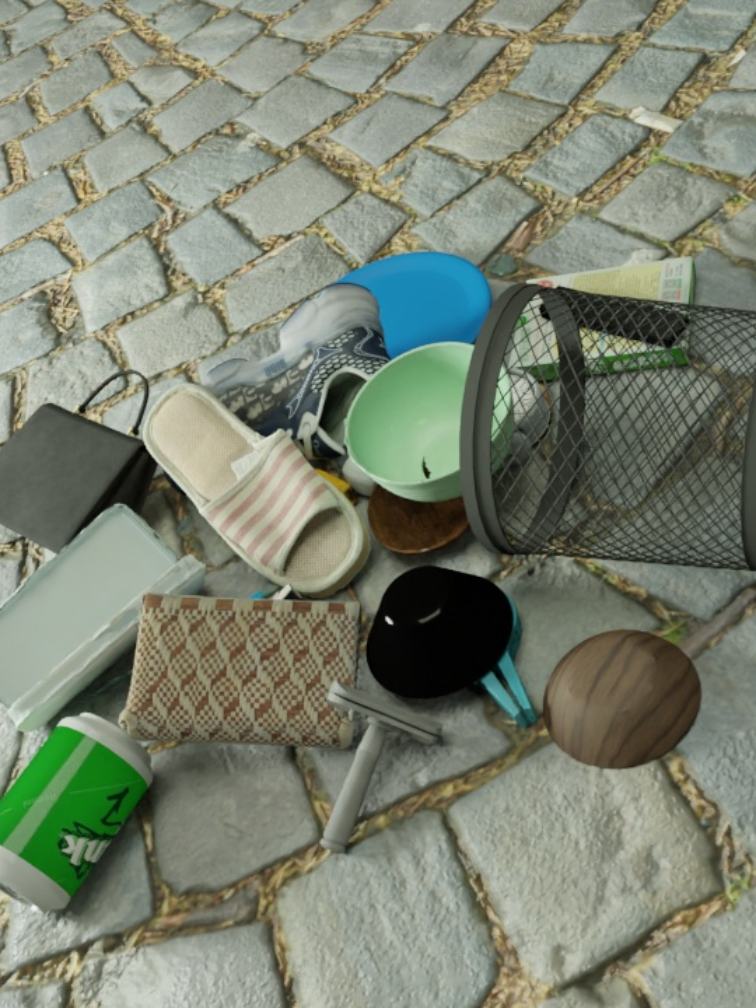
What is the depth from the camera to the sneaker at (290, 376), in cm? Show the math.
Edges: (341, 284), (262, 435)
Real size parallel to the image plane ≈ 16.3 cm
Size in pixels = √((341 − 262)² + (435 − 284)²) = 170 px
Focal length ≈ 1280 px
Depth = focal length × real size / size in pixels = 1280 × 16.3 / 170 = 122.7 cm
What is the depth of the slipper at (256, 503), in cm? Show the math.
Edges: (166, 392), (347, 585)
Real size parallel to the image plane ≈ 23.7 cm
Size in pixels = √((347 − 166)² + (585 − 392)²) = 265 px
Depth = focal length × real size / size in pixels = 1280 × 23.7 / 265 = 114.5 cm
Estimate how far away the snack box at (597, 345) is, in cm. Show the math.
Edges: (520, 322), (693, 300)
Real size parallel to the image plane ≈ 16.6 cm
Size in pixels = √((693 − 520)² + (322 − 300)²) = 174 px
Depth = focal length × real size / size in pixels = 1280 × 16.6 / 174 = 122.1 cm
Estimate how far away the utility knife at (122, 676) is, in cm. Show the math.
Edges: (75, 707), (255, 591)
Real size parallel to the image plane ≈ 18.8 cm
Size in pixels = √((255 − 75)² + (707 − 591)²) = 214 px
Depth = focal length × real size / size in pixels = 1280 × 18.8 / 214 = 112.4 cm
